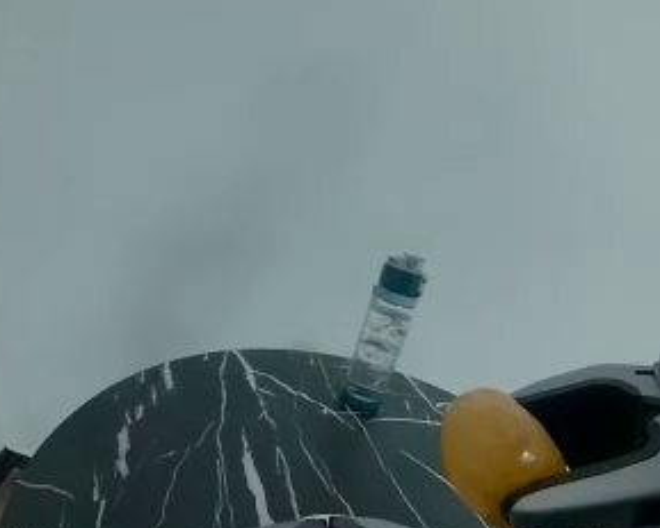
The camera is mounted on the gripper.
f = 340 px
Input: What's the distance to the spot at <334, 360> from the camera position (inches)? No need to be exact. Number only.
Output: 28
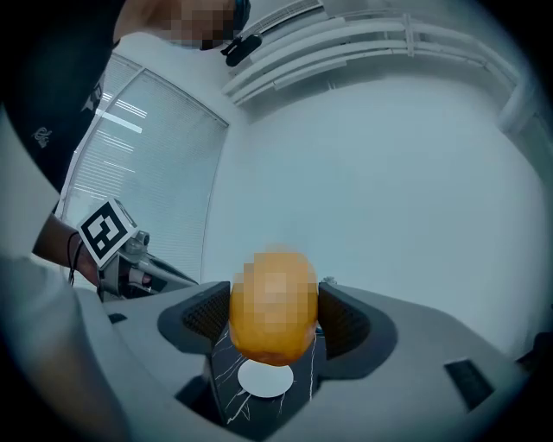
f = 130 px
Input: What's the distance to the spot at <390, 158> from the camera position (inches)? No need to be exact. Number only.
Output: 25
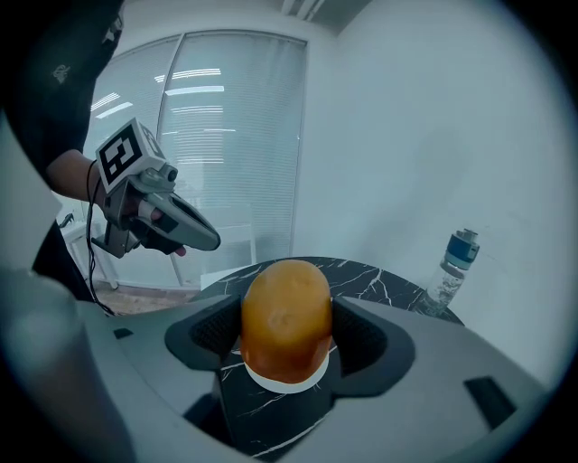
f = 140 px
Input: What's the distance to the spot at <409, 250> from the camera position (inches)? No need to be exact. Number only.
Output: 19
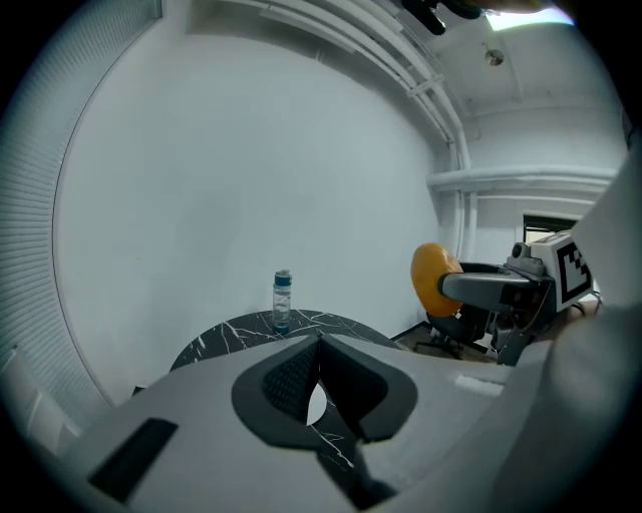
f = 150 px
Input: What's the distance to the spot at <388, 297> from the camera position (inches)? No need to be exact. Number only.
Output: 55
